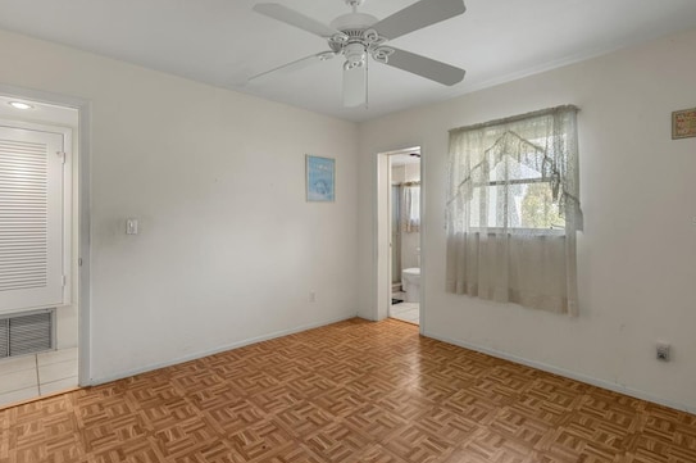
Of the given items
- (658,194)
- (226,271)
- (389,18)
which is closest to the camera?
(389,18)

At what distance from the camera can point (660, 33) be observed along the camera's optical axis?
245 centimetres

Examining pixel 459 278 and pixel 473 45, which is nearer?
pixel 473 45

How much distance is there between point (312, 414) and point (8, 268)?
3.15m

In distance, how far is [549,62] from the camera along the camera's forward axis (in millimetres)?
2857

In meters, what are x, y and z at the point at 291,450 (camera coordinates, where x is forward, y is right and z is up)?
(1.97, -0.32, -1.20)

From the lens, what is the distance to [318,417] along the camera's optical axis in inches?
90.7

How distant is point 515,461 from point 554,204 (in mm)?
1895

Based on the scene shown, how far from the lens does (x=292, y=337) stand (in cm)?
383

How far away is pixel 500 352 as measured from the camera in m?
3.38

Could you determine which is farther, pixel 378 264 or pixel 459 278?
pixel 378 264

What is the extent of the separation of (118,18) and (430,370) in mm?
3398

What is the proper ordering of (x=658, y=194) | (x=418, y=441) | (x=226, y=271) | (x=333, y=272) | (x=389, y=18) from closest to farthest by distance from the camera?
(x=389, y=18) < (x=418, y=441) < (x=658, y=194) < (x=226, y=271) < (x=333, y=272)

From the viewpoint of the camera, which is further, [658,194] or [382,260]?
[382,260]

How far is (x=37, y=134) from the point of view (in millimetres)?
3271

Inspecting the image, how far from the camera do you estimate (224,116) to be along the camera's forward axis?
3317 mm

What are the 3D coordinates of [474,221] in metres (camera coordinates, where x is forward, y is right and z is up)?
(3.44, 1.19, 0.10)

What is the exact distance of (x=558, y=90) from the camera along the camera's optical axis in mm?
2932

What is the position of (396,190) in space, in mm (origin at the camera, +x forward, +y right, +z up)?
(6471, 861, 749)

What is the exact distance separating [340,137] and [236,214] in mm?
1713

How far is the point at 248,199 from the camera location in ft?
11.6

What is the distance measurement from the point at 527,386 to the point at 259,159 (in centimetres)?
307

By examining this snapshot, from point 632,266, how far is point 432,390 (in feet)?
5.51
